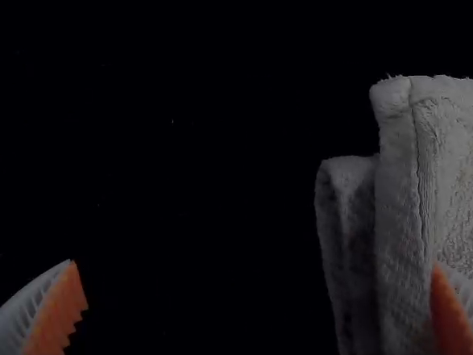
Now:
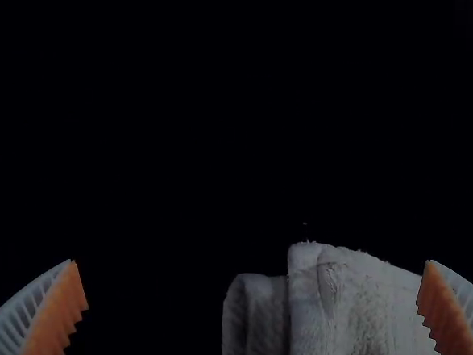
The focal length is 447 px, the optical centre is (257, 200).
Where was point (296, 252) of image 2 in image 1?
[378, 95]
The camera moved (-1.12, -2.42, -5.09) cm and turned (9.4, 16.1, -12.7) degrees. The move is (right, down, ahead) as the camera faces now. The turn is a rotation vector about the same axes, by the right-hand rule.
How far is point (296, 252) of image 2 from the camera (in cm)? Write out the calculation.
Match in image 1: (378, 95)
Lens distortion: too large to triangulate
Depth ≈ 16.8 cm
